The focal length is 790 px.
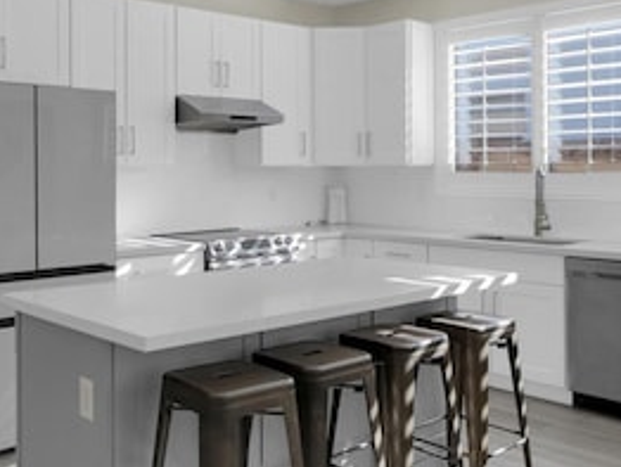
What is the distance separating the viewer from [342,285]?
10.0ft

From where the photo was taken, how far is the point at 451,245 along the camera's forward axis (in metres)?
4.97

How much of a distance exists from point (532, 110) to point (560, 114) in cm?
19

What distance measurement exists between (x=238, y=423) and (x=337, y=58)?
398 centimetres

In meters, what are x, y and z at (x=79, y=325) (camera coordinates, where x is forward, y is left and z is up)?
(2.29, 0.68, -0.27)

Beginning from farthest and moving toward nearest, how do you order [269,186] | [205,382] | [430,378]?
[269,186]
[430,378]
[205,382]

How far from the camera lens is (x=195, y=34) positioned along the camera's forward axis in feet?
16.5

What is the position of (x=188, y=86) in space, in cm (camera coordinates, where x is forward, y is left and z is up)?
(502, 80, 96)

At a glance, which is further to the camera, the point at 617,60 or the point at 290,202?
the point at 290,202

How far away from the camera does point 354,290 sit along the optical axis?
9.67ft

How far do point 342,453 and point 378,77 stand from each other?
3340 millimetres

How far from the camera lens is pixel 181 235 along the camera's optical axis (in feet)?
17.5

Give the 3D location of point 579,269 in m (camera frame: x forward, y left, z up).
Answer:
(4.53, -1.45, -0.18)

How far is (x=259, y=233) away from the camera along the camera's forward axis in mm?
5501

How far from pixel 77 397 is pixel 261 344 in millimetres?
644

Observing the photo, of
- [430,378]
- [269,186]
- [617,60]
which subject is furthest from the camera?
[269,186]

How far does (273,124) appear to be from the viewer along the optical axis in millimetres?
5435

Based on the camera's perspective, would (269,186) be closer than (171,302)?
No

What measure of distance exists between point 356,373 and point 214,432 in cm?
57

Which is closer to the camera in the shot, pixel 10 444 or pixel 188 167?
pixel 10 444

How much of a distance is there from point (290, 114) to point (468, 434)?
125 inches

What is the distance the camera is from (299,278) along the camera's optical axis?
3.21m

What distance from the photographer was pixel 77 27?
14.2 ft
